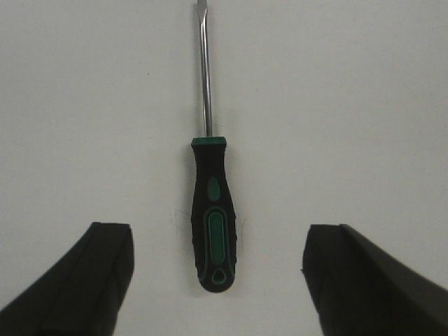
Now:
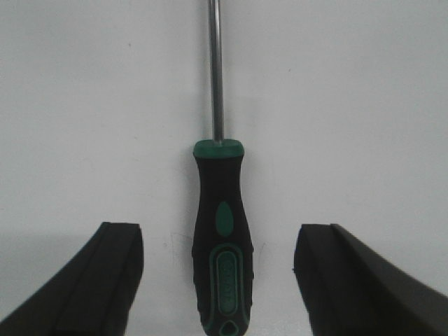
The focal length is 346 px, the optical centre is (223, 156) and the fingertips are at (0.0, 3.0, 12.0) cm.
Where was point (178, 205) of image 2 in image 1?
[180, 189]
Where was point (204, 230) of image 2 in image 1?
[199, 197]
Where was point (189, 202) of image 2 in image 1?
[188, 186]
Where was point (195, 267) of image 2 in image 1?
[193, 231]
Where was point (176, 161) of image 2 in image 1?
[178, 155]
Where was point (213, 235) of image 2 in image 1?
[205, 200]
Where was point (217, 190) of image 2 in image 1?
[208, 167]
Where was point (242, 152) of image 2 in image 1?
[225, 142]
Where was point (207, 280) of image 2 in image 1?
[202, 235]
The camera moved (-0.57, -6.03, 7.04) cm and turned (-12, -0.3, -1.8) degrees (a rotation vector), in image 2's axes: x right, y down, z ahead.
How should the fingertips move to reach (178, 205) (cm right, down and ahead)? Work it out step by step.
In image 1: (180, 189)
Lens distortion: small
With the camera's turn undone = (180, 189) rotated by (12, 0.3, 1.8) degrees = (182, 115)
Shift in y = 115 - 205 = -90 px
Pixels from centre = 115 - 156 = -41 px
Depth = (focal length * move down - pixels from centre * move ahead) / shift = (346 * (-6.03) - (-41) * 7.04) / (-90) = (-2086.38 - (-288.64)) / (-90) = -1797.74 / (-90) = 20.0 cm
Right of the camera = (x - centre x) * depth / focal length = (178 - 223) * 20.0 / 346 = -2.6 cm
Down from the camera = (y - centre y) * depth / focal length = (205 - 156) * 20.0 / 346 = 2.8 cm
From the fingertips = (right, down, depth) - fingertips = (-2.6, 2.8, 20.0) - (0.0, 3.0, 12.0) = (-2.6, -0.2, 8.0) cm
Between the fingers? no
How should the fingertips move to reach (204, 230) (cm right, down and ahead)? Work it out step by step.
In image 1: (199, 197)
Lens distortion: small
With the camera's turn undone = (199, 197) rotated by (12, 0.3, 1.8) degrees = (201, 124)
Shift in y = 124 - 230 = -106 px
Pixels from centre = 124 - 156 = -32 px
Depth = (focal length * move down - pixels from centre * move ahead) / shift = (346 * (-6.03) - (-32) * 7.04) / (-106) = (-2086.38 - (-225.28)) / (-106) = -1861.1 / (-106) = 17.6 cm
Right of the camera = (x - centre x) * depth / focal length = (204 - 223) * 17.6 / 346 = -1.0 cm
Down from the camera = (y - centre y) * depth / focal length = (230 - 156) * 17.6 / 346 = 3.8 cm
From the fingertips = (right, down, depth) - fingertips = (-1.0, 3.8, 17.6) - (0.0, 3.0, 12.0) = (-1.0, 0.8, 5.6) cm
Between the fingers? no
